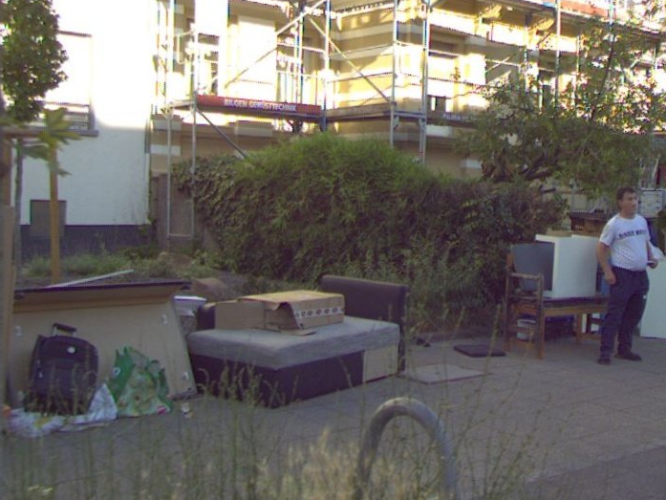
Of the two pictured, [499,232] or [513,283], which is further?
[499,232]

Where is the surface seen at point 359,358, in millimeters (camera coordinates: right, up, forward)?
(201, -777, 7072)

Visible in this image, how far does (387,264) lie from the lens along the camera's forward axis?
35.9ft

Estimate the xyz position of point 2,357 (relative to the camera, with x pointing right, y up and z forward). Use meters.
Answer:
(-1.96, -0.61, 5.70)

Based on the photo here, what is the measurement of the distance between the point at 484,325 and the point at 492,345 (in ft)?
2.79

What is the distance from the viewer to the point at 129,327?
254 inches

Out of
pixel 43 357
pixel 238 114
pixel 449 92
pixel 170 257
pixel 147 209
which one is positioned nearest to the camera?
pixel 43 357

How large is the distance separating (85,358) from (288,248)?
22.6 ft

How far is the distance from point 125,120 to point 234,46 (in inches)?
99.4

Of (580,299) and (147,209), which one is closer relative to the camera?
(580,299)

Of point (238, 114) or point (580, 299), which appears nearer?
point (580, 299)

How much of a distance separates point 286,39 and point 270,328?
11.7m

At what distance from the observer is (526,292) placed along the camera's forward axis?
8.81 metres

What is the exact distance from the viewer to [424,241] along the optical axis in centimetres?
1042

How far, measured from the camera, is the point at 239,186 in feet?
43.6

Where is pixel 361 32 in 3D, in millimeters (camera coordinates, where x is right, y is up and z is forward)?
(540, 3847, 17334)

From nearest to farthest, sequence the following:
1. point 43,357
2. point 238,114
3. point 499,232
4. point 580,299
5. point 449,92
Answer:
point 43,357 < point 580,299 < point 499,232 < point 238,114 < point 449,92

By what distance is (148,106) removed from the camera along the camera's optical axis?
15.3 m

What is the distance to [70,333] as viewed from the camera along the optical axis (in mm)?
5888

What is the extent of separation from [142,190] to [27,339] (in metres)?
9.46

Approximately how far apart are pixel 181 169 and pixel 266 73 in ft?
10.2

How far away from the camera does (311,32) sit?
17.5m

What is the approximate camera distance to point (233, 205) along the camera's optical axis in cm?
1345
